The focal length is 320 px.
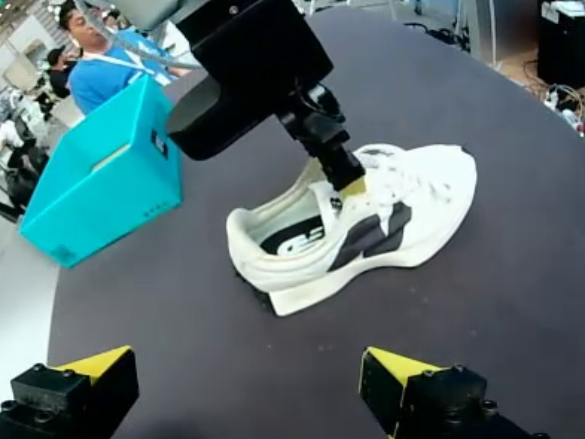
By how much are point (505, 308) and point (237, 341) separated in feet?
0.956

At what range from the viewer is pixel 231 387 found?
11.66 inches

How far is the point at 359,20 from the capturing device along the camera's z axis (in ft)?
2.533

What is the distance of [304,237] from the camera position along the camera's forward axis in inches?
13.25

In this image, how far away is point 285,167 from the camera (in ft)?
1.566

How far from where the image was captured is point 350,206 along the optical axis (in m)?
0.274

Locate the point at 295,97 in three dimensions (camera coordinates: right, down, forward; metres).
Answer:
(0.003, -0.073, 0.180)

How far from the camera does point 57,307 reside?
462 millimetres

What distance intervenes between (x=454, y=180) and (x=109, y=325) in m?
0.497

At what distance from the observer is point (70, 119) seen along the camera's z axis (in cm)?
224.2

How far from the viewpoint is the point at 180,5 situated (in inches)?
4.82

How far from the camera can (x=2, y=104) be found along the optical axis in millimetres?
4057

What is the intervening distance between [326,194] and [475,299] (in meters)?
0.187

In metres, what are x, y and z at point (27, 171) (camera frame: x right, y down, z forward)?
(-1.319, -0.265, 1.162)

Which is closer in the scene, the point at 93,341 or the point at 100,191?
the point at 93,341

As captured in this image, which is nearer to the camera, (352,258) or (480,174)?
(352,258)

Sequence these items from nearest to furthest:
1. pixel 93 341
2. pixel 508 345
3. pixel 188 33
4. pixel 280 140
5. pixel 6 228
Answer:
1. pixel 188 33
2. pixel 508 345
3. pixel 93 341
4. pixel 280 140
5. pixel 6 228

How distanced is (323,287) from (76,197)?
0.406m

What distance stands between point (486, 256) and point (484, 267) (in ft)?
0.042

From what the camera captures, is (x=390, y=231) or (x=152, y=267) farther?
(x=152, y=267)

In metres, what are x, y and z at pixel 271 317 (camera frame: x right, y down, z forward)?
(-0.022, 0.108, 0.335)

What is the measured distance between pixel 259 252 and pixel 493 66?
7.407 ft

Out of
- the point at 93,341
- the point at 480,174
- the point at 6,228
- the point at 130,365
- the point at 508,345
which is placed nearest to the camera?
the point at 130,365
